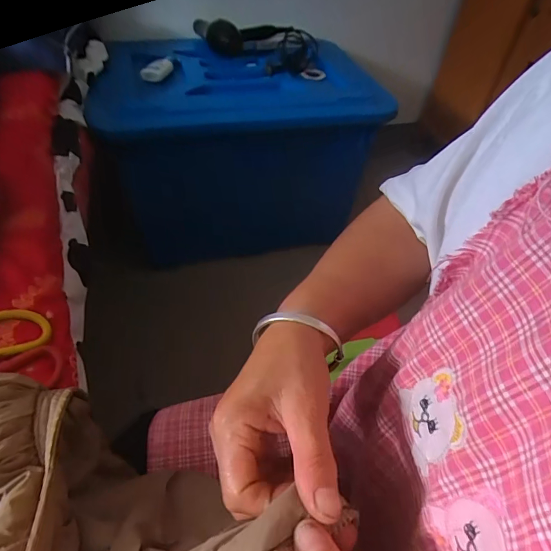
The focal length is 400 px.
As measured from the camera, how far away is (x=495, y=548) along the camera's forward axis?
0.177 metres

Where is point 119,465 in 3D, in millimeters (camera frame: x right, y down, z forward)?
(-131, 160, 339)

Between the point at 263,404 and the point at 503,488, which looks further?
the point at 263,404

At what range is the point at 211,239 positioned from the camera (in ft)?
4.080

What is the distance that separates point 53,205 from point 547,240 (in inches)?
23.65

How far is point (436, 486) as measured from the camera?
0.212 meters

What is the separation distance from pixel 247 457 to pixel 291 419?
0.030m

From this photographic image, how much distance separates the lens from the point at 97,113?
84.6cm

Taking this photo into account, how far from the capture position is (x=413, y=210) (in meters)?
0.322

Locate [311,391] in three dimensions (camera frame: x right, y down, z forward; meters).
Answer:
(0.020, 0.066, 0.228)

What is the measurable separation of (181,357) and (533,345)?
1111 mm

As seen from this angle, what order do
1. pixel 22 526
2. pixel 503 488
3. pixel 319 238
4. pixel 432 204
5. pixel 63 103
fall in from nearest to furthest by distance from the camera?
pixel 503 488, pixel 22 526, pixel 432 204, pixel 63 103, pixel 319 238

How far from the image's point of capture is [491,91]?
4.688ft

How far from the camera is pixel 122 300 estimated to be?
3.630 ft

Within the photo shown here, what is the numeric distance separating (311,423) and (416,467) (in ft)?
0.243

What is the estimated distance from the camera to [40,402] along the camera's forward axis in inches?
10.80

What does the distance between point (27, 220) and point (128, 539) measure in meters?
0.448

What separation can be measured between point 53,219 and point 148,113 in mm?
407

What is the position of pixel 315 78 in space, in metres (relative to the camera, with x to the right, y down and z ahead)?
(0.113, -0.551, 1.127)

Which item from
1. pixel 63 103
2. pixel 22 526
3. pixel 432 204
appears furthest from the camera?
pixel 63 103

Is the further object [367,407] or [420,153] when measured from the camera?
[420,153]

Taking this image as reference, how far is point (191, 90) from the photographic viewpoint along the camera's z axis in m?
0.959

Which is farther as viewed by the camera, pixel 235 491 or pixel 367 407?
pixel 367 407
